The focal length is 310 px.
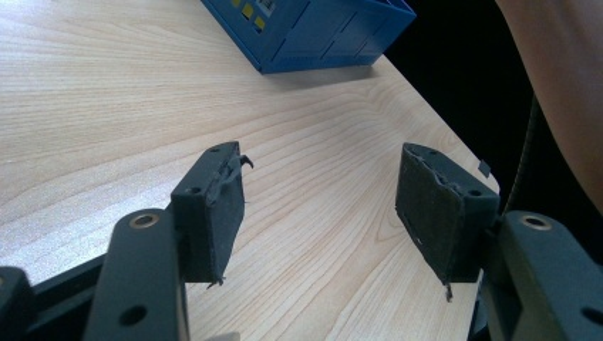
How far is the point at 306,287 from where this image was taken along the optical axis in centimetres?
17.9

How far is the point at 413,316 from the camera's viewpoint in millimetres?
213

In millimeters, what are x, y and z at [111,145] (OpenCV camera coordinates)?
(-100, -13, 162)

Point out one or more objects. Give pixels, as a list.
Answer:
- forearm (562,85)

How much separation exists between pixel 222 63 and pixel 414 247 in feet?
0.739

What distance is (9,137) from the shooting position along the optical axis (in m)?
0.137

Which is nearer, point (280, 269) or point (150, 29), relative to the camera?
point (280, 269)

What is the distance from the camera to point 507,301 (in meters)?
0.069

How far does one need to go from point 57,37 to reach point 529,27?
32.5cm

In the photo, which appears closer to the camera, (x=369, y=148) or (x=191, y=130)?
(x=191, y=130)

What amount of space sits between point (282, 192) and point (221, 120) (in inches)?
2.66

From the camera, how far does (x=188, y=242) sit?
77mm

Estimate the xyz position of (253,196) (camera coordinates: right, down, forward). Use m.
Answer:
(-0.030, 0.017, 0.196)

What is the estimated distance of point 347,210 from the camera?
24.0cm

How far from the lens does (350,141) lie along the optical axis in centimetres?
30.5

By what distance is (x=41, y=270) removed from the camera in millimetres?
117

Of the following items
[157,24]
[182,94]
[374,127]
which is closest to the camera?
[182,94]

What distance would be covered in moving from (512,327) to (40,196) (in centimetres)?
17.1
